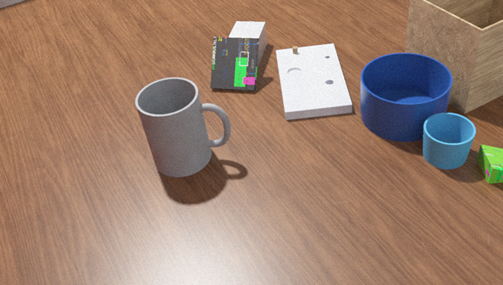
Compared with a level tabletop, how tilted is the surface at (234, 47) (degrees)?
48 degrees
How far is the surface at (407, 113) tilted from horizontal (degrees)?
90 degrees
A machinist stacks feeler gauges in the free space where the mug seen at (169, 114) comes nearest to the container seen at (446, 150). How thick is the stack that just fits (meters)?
0.250 meters
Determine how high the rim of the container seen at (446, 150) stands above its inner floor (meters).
0.039 meters
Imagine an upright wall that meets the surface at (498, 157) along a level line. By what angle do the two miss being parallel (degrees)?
69 degrees
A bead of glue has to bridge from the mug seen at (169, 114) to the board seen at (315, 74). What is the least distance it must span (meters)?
0.107 meters
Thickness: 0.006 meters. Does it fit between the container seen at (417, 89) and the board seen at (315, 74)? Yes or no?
yes
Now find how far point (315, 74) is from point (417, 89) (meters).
0.158 meters
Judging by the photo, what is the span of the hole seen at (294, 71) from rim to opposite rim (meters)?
0.024 meters
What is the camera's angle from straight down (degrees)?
48 degrees
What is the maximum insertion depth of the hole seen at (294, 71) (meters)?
0.004 meters
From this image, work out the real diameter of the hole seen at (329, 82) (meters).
0.013 meters
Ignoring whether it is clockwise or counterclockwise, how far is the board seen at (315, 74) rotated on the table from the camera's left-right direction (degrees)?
87 degrees
